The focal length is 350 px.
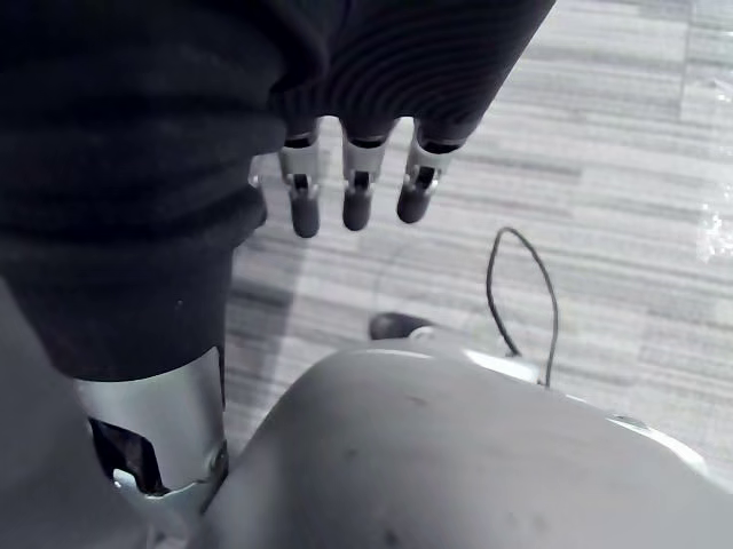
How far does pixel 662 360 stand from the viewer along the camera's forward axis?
514 mm

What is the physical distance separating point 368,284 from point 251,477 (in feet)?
1.777

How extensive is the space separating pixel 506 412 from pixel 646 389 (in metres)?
0.569

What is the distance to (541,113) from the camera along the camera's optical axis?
0.595 meters

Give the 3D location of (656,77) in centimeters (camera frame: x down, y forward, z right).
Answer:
(-34.5, 56.2, 49.2)

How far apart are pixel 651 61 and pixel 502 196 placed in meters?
0.326

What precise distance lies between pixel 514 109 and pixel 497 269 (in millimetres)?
285

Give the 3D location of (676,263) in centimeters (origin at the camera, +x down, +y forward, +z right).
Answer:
(-3.6, 52.8, 48.8)

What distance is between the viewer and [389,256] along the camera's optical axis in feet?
2.015

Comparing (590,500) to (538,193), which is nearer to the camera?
(590,500)

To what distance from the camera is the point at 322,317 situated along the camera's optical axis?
24.50 inches

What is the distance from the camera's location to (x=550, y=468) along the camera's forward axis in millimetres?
99

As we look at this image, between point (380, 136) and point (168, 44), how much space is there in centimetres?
8.6

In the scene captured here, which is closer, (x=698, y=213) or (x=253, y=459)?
(x=253, y=459)

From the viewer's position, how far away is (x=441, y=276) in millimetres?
593

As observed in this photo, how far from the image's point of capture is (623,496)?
7.9 centimetres

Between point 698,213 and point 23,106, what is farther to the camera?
point 698,213

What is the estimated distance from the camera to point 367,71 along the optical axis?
6.6 cm

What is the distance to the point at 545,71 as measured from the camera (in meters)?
0.600

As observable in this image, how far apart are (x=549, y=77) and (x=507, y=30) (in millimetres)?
690

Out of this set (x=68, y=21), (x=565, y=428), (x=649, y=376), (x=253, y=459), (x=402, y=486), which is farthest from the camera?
(x=649, y=376)

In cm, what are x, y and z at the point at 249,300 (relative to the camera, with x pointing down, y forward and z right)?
(2.4, 64.9, -20.1)

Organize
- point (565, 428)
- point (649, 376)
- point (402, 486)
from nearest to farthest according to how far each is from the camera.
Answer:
point (402, 486), point (565, 428), point (649, 376)
